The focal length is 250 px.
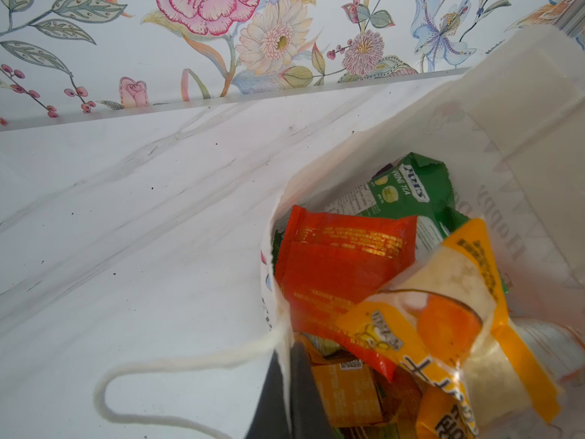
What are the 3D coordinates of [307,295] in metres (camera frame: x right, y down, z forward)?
(0.010, 0.045, 0.161)

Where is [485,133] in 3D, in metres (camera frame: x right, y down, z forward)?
(0.136, -0.057, 0.178)

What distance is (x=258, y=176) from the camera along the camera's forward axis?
0.411m

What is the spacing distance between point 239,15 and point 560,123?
436 millimetres

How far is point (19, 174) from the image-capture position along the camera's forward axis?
378 mm

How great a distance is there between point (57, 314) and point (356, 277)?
36.6 centimetres

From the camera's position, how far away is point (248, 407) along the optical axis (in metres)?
0.285

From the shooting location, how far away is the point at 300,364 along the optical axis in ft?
0.266

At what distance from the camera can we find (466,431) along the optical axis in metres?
0.118

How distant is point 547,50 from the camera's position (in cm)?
13.8

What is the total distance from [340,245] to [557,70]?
0.485ft

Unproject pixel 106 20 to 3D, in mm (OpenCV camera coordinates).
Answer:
(-271, -271, 359)

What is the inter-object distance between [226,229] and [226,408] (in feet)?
0.666

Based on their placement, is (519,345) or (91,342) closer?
(519,345)

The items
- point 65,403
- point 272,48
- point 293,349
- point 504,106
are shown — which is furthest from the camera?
point 272,48

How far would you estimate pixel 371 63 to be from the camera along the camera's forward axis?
54.2 cm

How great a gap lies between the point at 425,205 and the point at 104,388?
1.211 feet

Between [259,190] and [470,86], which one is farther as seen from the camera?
[259,190]

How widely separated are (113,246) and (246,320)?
20.6 cm

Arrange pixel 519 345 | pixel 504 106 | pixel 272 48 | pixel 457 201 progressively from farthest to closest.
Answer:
pixel 272 48
pixel 457 201
pixel 504 106
pixel 519 345

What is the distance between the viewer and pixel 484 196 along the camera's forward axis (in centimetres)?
18.8

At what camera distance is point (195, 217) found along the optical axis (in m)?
0.372

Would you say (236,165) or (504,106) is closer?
(504,106)
